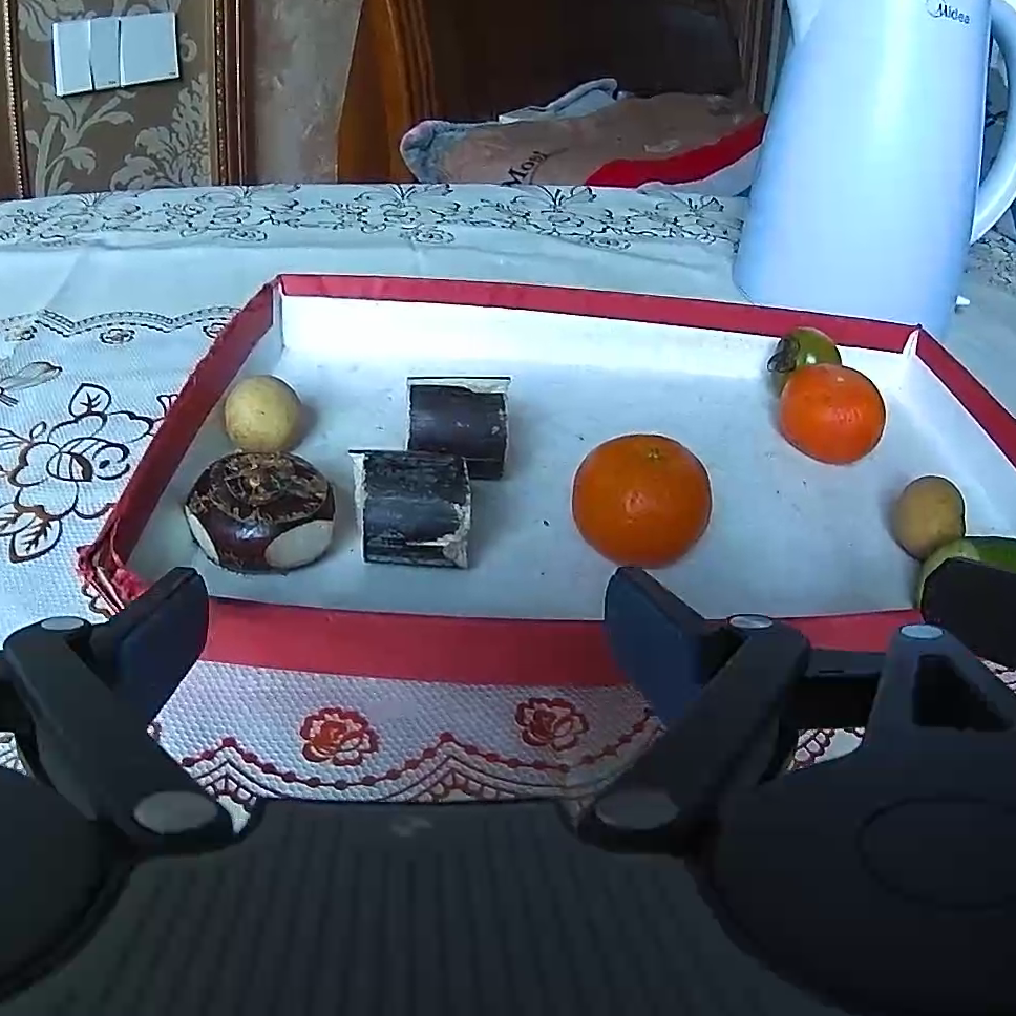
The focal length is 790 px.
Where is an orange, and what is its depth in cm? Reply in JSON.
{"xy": [642, 499], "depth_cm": 21.8}
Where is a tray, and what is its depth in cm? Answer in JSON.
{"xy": [416, 638], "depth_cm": 17.8}
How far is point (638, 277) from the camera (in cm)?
45.8
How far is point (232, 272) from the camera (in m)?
0.437
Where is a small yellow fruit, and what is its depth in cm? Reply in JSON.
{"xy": [261, 414], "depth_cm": 26.0}
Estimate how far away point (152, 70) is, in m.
0.899
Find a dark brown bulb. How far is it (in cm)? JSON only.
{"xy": [261, 513], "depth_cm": 21.5}
